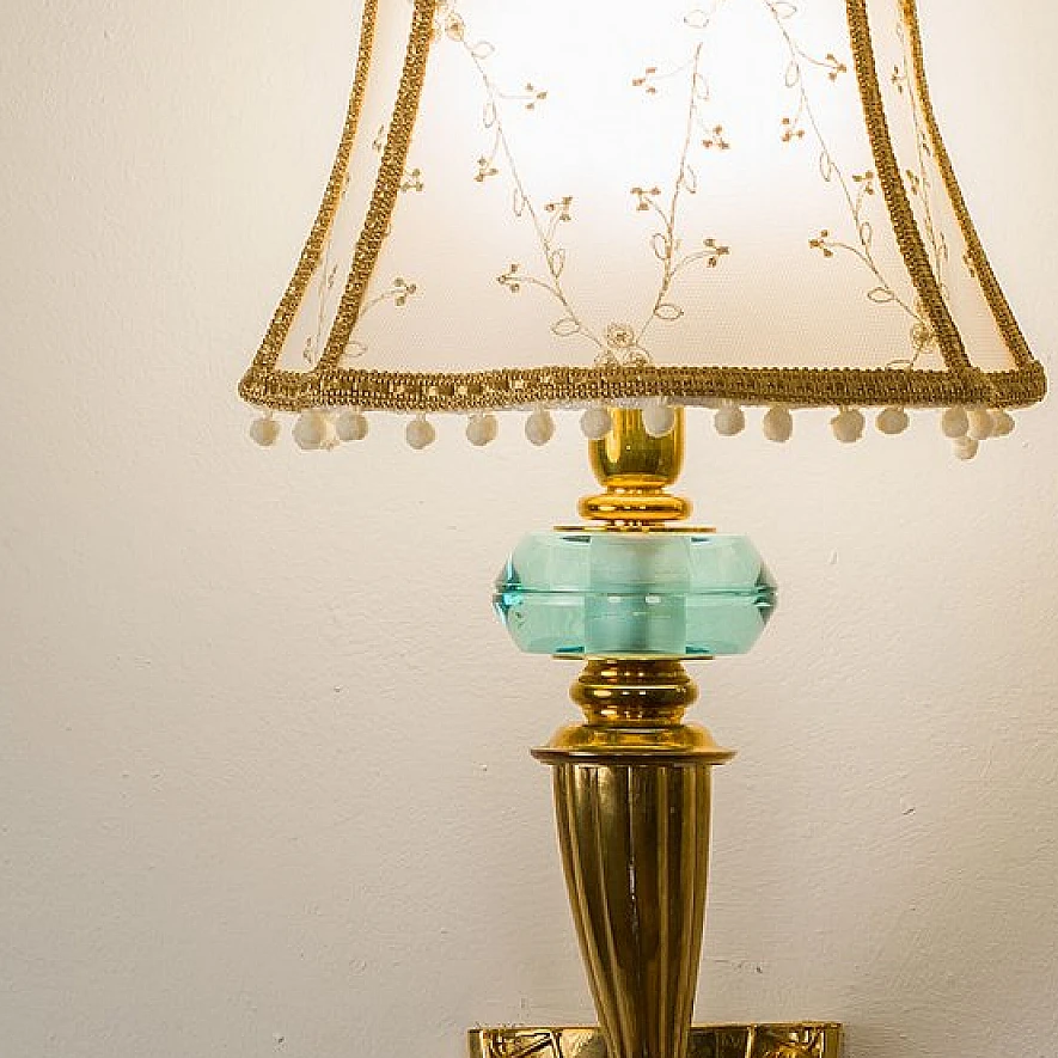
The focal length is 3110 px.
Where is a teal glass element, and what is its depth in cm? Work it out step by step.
Location: (634, 595)
Edges: (496, 593), (776, 595)
Apparent size = √((776 − 496)² + (595 − 593)²) = 280 px
Physical size ≈ 6.9 cm
Depth = focal length × physical size / apparent size = 3110 × 6.9 / 280 = 76.6 cm
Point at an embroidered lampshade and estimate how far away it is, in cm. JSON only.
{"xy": [641, 106], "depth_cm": 70.5}
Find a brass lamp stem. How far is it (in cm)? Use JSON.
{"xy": [636, 882], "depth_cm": 77.8}
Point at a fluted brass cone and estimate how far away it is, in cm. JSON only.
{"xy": [641, 907], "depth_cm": 78.0}
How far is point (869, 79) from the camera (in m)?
0.72
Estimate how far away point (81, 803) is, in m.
0.84
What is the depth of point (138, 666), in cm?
84.0
